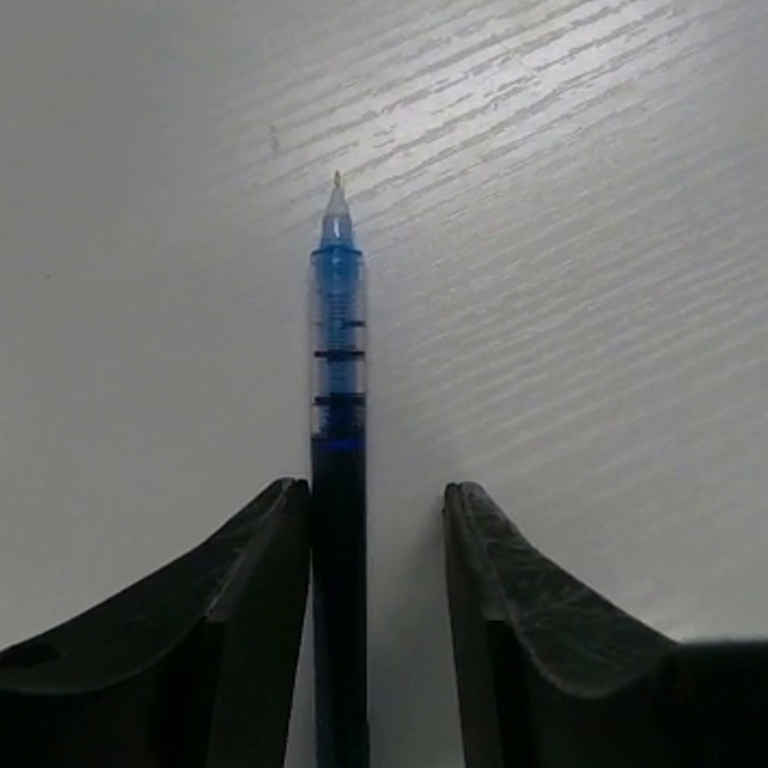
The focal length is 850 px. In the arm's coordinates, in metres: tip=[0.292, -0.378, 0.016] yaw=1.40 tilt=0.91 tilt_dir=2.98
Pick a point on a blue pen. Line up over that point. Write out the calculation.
Blue pen: pixel (339, 267)
Going straight down, the gripper lands at: (372, 497)
Gap right in the picture ≈ -0.005 m
Gap up in the picture ≈ 0.040 m
Picture right, in the arm's axes = (cos(yaw), sin(yaw)) = (cos(1.40), sin(1.40)) = (0.170, 0.985)
Picture up, in the arm's axes = (-sin(yaw), cos(yaw)) = (-0.985, 0.170)
Move = gap right × picture right + gap up × picture up = -0.005 × (0.170, 0.985) + 0.040 × (-0.985, 0.170) = (-0.040, 0.002) m
Target = tip + move = (0.292, -0.378) + (-0.040, 0.002) = (0.252, -0.376) m
Length of the move = √((-0.040)² + 0.002²) = 0.040 m
Lined up already (within 0.02 m)? 0.040 ≥ 0.02, so no
